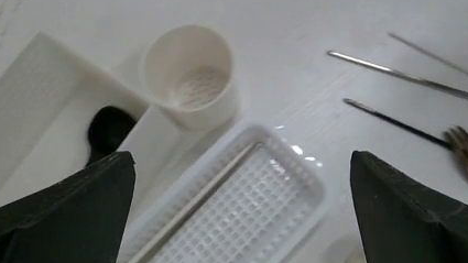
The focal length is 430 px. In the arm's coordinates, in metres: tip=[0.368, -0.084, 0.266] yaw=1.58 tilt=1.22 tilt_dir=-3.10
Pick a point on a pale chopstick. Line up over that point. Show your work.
Pale chopstick: at (160, 239)
Where the gripper would land: (270, 220)
Offset right in the image ~ -0.097 m
Offset up in the image ~ -0.016 m
Image right, in the arm's axes = (cos(yaw), sin(yaw)) = (cos(1.58), sin(1.58)) = (-0.009, 1.000)
Image up, in the arm's axes = (-sin(yaw), cos(yaw)) = (-1.000, -0.009)
Move = offset right * image right + offset up * image up = -0.097 * (-0.009, 1.000) + (-0.016) * (-1.000, -0.009) = (0.017, -0.097) m
Target = tip + move = (0.368, -0.084) + (0.017, -0.097) = (0.385, -0.181) m
Length of the move = sqrt(0.017**2 + (-0.097)**2) = 0.098 m
Already lined up (within 0.02 m)? 0.098 >= 0.02, so no
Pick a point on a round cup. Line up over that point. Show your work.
Round cup: at (187, 68)
Where the gripper would land: (270, 220)
Offset right in the image ~ -0.077 m
Offset up in the image ~ 0.144 m
Image right, in the arm's axes = (cos(yaw), sin(yaw)) = (cos(1.58), sin(1.58)) = (-0.009, 1.000)
Image up, in the arm's axes = (-sin(yaw), cos(yaw)) = (-1.000, -0.009)
Move = offset right * image right + offset up * image up = -0.077 * (-0.009, 1.000) + 0.144 * (-1.000, -0.009) = (-0.143, -0.078) m
Target = tip + move = (0.368, -0.084) + (-0.143, -0.078) = (0.225, -0.162) m
Length of the move = sqrt((-0.143)**2 + (-0.078)**2) = 0.163 m
Already lined up (within 0.02 m)? 0.163 >= 0.02, so no
